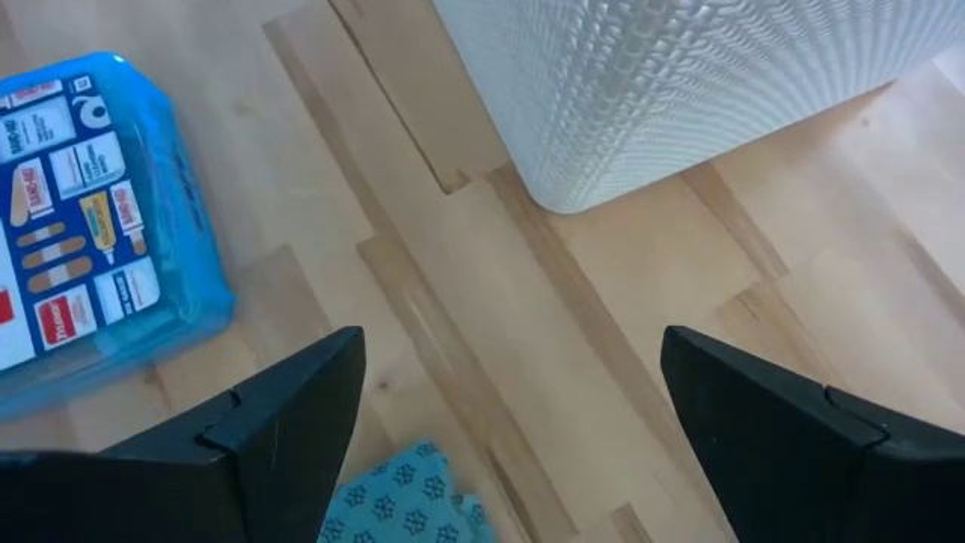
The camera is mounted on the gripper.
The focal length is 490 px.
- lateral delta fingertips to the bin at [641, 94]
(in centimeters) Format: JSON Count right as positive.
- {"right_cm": 3.3}
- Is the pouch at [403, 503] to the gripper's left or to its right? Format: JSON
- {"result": "left"}
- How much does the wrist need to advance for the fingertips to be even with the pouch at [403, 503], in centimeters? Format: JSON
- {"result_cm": 6.9}
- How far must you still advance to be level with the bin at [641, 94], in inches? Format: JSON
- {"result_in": 1.8}
